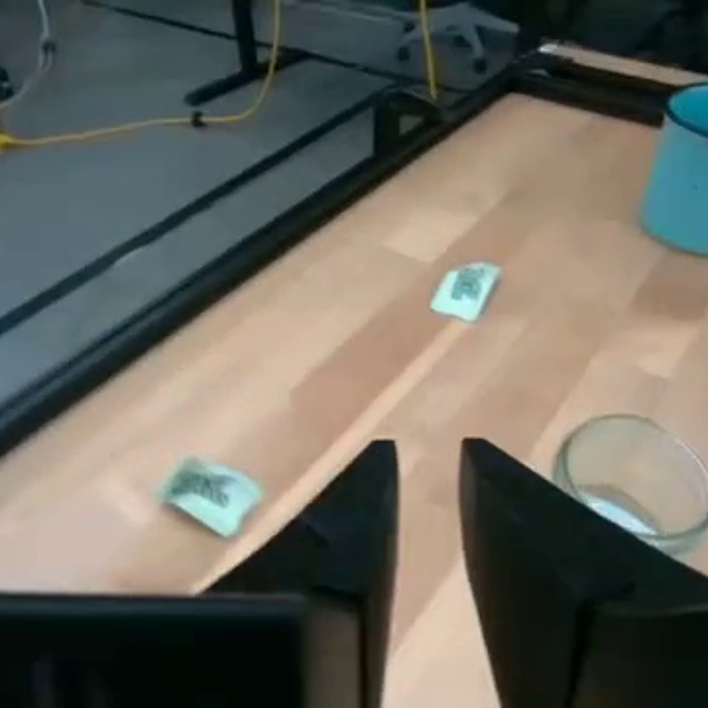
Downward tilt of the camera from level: 44 deg
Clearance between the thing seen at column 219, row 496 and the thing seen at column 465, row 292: 0.18 meters
